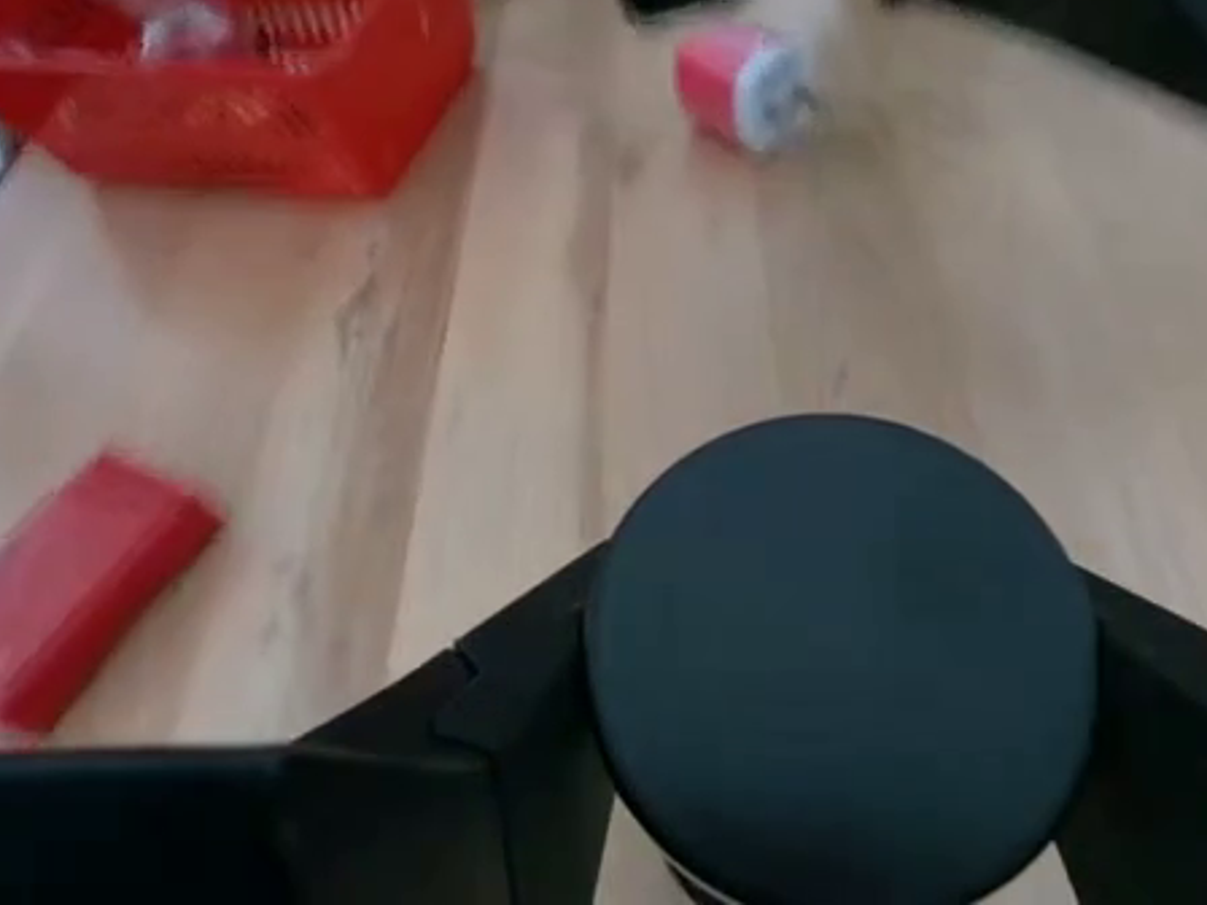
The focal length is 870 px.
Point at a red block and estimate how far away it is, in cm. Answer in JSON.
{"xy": [57, 585], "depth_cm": 19.3}
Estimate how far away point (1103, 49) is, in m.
0.150
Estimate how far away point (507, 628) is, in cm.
7.8
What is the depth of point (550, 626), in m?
0.078
